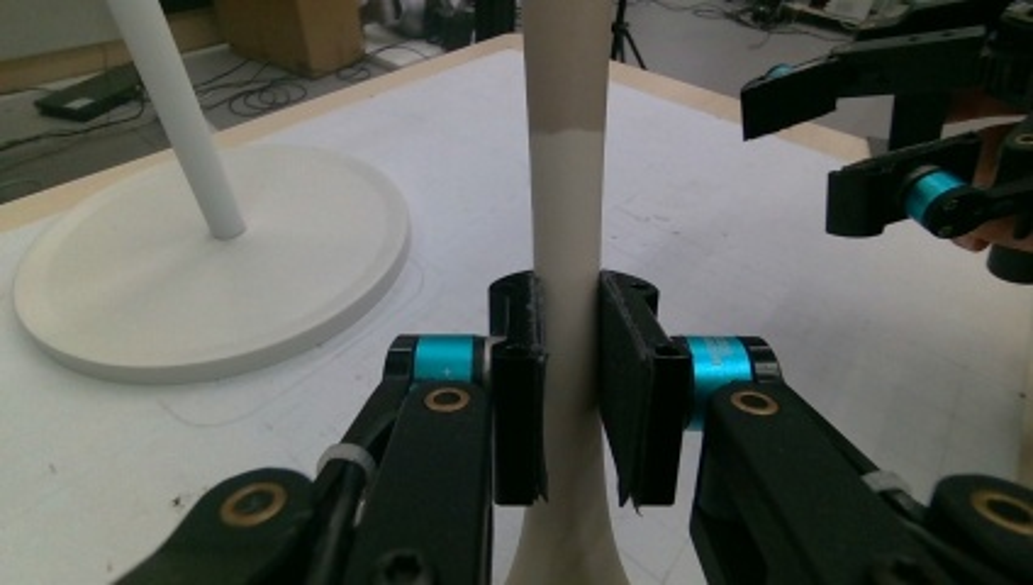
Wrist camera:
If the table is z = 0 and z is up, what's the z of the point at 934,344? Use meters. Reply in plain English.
Its height is 0.000 metres.
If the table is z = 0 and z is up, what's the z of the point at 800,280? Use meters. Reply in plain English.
Its height is 0.000 metres.
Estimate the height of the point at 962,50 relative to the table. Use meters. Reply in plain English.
It's 0.147 metres up.
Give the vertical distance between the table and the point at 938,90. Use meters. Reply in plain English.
Its height is 0.133 metres.
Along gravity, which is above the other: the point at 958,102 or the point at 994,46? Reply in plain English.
The point at 994,46 is higher.
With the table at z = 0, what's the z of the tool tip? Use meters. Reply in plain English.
I'd estimate 0.124 metres.
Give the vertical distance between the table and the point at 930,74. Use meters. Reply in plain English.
It's 0.138 metres up.
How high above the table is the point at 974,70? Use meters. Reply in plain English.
Its height is 0.142 metres.
